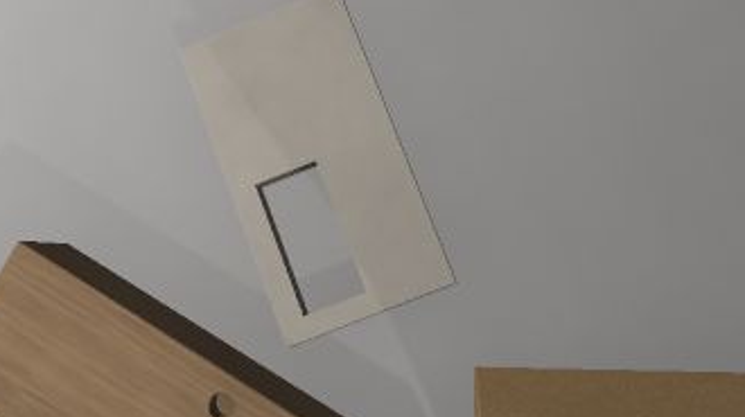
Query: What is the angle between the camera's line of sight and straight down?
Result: 6 degrees
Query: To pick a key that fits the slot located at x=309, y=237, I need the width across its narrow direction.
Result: 2.7 cm
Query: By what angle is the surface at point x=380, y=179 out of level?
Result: 0 degrees
